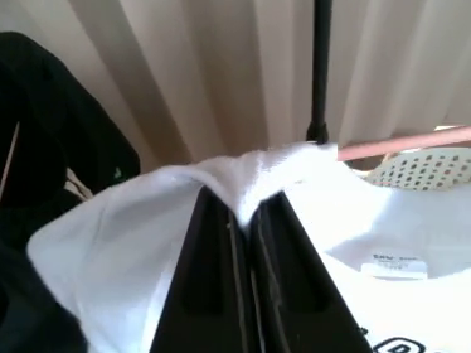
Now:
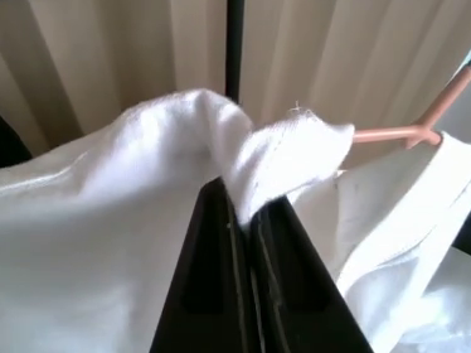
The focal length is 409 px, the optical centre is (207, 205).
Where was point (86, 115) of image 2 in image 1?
[169, 88]
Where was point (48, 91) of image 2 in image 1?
[128, 60]
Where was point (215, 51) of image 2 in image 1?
[304, 4]
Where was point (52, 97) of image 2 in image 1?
[132, 66]
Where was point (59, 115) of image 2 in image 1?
[140, 84]
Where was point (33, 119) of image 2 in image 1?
[114, 89]
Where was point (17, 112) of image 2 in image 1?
[99, 83]
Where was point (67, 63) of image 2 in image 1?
[146, 29]
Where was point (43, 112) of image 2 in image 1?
[124, 82]
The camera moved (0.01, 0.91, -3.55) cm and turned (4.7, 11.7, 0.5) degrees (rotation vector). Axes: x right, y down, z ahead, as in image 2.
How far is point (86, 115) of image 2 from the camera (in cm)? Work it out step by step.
Same point in image 1: (169, 88)
Lens distortion: small
Corrected for the turn = (169, 88) rotated by (-4.7, -11.7, -0.5) degrees = (83, 120)
Parallax in y = 120 - 115 = 5 px, too small to triangulate
Estimated depth ≈ 76.8 cm
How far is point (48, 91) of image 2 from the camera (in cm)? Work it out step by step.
Same point in image 1: (128, 60)
Lens distortion: small
Corrected for the turn = (128, 60) rotated by (-4.7, -11.7, -0.5) degrees = (39, 90)
Parallax in x = 39 - 48 = -9 px, too small to triangulate
Estimated depth ≈ 70.2 cm
